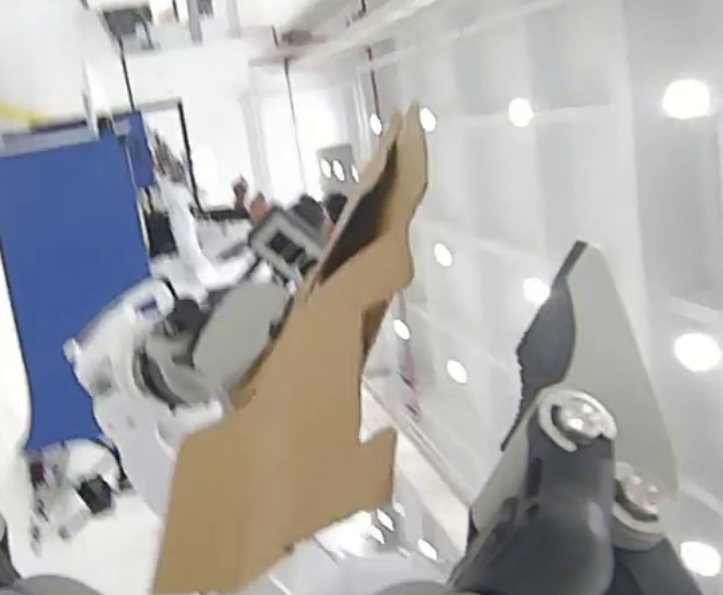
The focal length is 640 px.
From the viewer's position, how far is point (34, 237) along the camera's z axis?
43.48 inches

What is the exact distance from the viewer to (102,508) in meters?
3.243

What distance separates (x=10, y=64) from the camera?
3.396 meters

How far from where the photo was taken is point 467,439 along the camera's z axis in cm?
783.7

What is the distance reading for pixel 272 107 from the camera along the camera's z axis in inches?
279.84

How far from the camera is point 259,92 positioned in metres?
7.007
